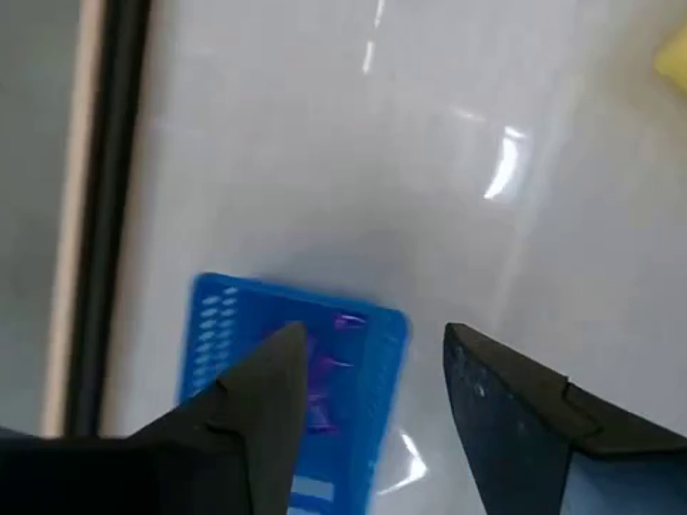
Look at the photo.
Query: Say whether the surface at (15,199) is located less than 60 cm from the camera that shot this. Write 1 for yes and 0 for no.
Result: 0
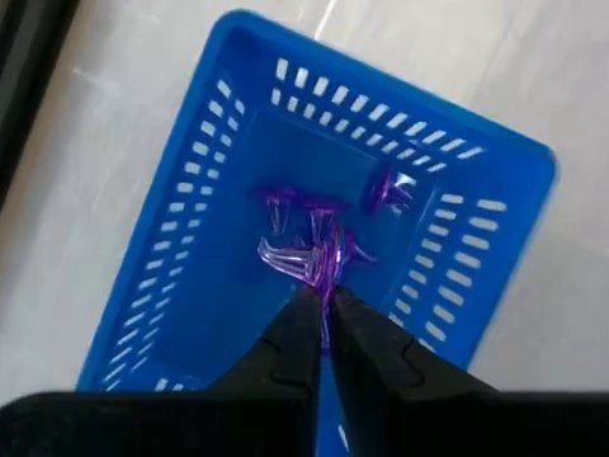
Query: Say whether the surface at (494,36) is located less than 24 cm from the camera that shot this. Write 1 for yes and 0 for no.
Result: 1
